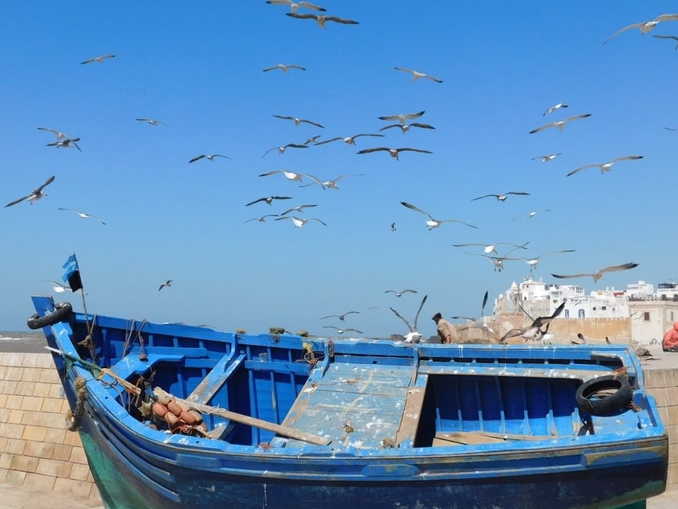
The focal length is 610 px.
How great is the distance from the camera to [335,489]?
8.09 m

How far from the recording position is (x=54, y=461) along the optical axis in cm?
1363

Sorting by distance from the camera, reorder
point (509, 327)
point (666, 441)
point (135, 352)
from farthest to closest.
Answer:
1. point (509, 327)
2. point (135, 352)
3. point (666, 441)

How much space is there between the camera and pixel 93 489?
13253mm

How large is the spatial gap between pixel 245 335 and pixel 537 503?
6.57 metres

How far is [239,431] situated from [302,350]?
1.88 metres

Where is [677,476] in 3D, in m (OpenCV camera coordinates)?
(6.51, 4.27, 11.70)

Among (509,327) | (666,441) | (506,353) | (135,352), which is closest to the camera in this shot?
(666,441)

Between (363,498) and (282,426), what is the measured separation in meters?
1.94

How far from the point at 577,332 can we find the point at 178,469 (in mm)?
27480

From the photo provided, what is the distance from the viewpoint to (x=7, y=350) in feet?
126

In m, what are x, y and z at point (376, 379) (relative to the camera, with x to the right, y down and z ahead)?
(0.65, 2.16, 10.54)

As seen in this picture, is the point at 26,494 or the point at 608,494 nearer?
the point at 608,494

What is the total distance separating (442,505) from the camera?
781 cm

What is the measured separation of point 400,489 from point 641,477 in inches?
116

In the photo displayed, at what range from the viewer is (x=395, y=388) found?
10174 millimetres

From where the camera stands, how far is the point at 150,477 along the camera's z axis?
31.7 ft

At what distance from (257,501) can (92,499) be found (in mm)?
6536

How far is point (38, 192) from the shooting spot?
15.9m

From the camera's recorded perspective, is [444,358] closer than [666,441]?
No

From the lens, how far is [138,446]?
939 centimetres

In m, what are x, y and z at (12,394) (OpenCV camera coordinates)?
(-7.74, 3.32, 14.55)

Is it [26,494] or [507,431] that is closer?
[507,431]
